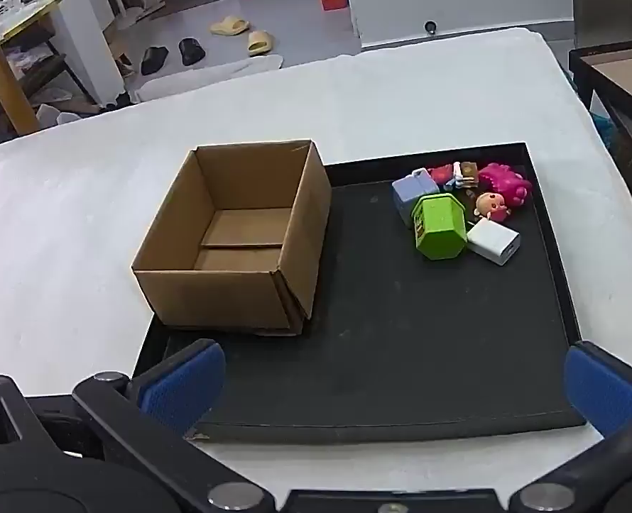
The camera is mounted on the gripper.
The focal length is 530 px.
pixel of the tiny doll:
column 493, row 204
white cube (x, y):
column 493, row 243
3D dist the spot at pixel column 507, row 186 to the black tray seen at column 436, row 339:
19.8 cm
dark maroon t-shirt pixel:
no dark maroon t-shirt in view
green block pixel:
column 439, row 229
more distant: the spot at pixel column 466, row 76 or the spot at pixel column 630, row 111:
the spot at pixel column 466, row 76
